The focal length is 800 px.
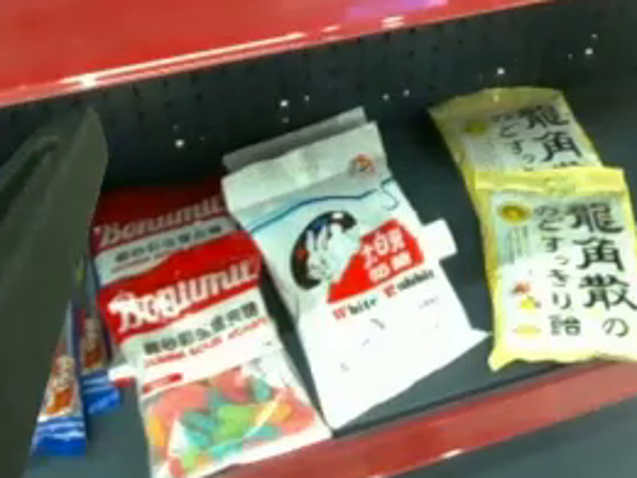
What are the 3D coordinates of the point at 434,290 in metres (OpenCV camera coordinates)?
(0.089, 0.039, 0.617)

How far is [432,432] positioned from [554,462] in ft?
1.429

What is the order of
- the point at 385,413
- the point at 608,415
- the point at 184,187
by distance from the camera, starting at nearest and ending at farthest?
the point at 385,413, the point at 184,187, the point at 608,415

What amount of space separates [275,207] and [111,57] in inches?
15.21

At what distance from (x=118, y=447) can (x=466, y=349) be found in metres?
0.260

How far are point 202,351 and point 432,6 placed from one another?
0.376 meters

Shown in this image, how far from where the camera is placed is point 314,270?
2.016 ft

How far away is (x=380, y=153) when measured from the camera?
680 mm

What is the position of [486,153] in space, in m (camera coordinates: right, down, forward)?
(0.153, -0.078, 0.721)

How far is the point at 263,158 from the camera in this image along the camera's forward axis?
70.6 centimetres

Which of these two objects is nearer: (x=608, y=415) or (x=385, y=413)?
(x=385, y=413)

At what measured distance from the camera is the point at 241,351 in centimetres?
59.2

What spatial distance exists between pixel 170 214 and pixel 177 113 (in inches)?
3.43

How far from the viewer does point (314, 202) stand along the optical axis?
0.647 meters

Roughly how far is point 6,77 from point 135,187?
0.482 metres

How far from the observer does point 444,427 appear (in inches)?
23.77

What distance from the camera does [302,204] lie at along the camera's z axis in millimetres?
645

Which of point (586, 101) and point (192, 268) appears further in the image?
point (586, 101)

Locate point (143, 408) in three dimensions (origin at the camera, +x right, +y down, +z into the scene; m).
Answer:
(-0.122, 0.118, 0.583)

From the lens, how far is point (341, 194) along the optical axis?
0.653 meters

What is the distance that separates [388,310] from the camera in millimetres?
606

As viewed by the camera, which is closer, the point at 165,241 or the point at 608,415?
the point at 165,241

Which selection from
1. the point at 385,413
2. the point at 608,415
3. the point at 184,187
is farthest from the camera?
the point at 608,415
